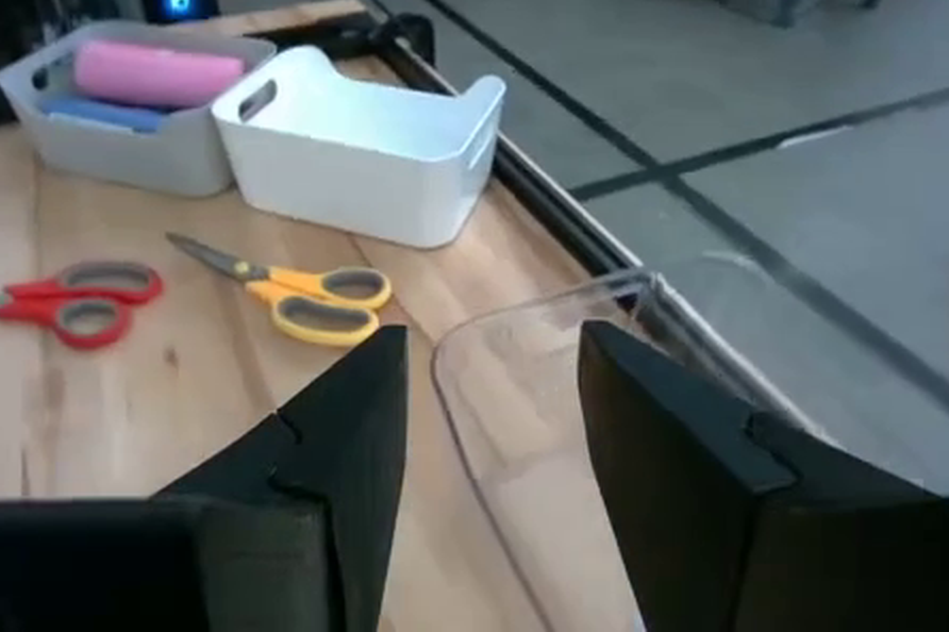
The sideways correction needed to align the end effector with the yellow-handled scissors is 8.9 cm left.
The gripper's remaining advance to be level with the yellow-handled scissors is 31.1 cm.
